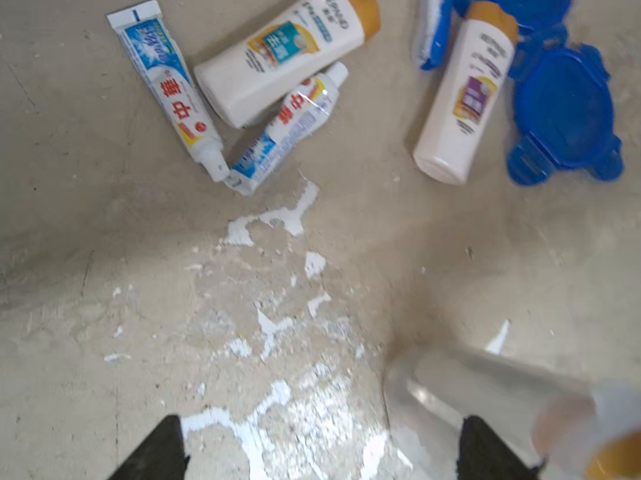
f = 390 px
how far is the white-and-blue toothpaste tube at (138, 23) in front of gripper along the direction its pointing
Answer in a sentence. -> The remaining forward travel before the fingers are even with the white-and-blue toothpaste tube at (138, 23) is 7.2 in.
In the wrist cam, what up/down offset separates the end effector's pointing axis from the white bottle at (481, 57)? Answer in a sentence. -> To bring the jaws onto the white bottle at (481, 57) vertically in the wrist view, the gripper should travel 2.5 in up.
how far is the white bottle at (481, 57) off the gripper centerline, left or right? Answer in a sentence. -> Lining my fingers up with the white bottle at (481, 57) takes a sideways move of 4.1 in right.
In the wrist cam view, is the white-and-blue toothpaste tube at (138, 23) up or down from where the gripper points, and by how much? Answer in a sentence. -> The up/down move of the end effector in its own frame that lines it up with the white-and-blue toothpaste tube at (138, 23) is 3.2 in up.
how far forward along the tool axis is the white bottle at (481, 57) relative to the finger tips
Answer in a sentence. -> Along the gripper's pointing direction, the white bottle at (481, 57) lies ahead of the fingertips by 8.3 in.
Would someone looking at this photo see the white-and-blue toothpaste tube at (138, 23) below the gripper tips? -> No.
